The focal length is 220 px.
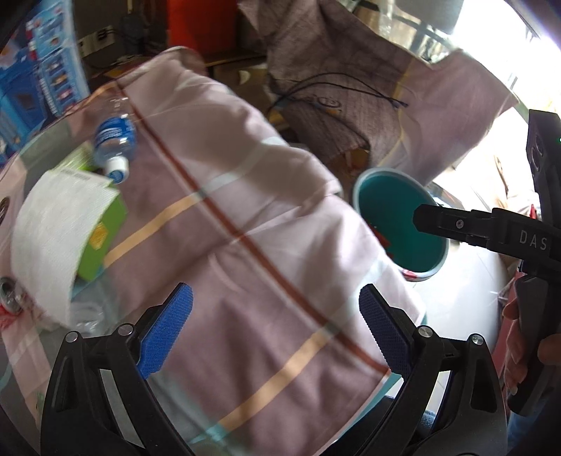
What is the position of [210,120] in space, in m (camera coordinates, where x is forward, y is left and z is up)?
(0.257, 0.085, 0.145)

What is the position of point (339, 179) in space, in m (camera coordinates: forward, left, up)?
(0.936, -0.300, 0.222)

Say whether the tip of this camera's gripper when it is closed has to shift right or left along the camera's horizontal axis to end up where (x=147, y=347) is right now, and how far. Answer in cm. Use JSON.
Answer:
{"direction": "left", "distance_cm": 4.7}

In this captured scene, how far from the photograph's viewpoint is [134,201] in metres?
0.22

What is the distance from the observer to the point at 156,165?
0.806ft

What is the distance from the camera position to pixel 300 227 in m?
0.21

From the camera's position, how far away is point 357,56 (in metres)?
0.46

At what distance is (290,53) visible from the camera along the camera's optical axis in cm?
40.0

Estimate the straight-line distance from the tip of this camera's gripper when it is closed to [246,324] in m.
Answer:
0.07

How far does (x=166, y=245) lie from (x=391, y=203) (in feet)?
1.53

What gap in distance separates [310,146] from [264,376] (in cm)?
45.0

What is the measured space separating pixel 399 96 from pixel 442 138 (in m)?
0.18

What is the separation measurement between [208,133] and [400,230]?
0.48 meters

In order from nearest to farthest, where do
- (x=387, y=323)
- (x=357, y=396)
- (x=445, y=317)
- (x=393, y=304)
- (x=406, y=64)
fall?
(x=387, y=323) < (x=357, y=396) < (x=393, y=304) < (x=406, y=64) < (x=445, y=317)

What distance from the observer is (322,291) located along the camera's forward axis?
192 mm

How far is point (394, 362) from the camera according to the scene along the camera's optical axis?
64 mm

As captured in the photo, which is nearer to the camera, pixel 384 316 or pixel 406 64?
pixel 384 316

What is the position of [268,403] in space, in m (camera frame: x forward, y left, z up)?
(0.140, 0.004, -0.152)

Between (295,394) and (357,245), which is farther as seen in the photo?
(357,245)

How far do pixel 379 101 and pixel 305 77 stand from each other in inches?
7.64

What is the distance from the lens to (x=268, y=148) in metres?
0.24

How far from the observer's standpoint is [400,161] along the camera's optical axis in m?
0.50

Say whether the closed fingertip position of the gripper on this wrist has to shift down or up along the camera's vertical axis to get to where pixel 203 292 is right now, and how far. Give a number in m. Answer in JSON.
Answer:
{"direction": "down", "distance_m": 0.022}

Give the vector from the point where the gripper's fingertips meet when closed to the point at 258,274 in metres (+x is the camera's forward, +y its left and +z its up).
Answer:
(0.063, 0.014, -0.008)

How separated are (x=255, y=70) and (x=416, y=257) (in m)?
0.67

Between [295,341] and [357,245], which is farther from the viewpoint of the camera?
[357,245]

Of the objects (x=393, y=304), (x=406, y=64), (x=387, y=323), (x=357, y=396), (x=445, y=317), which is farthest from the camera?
(x=445, y=317)
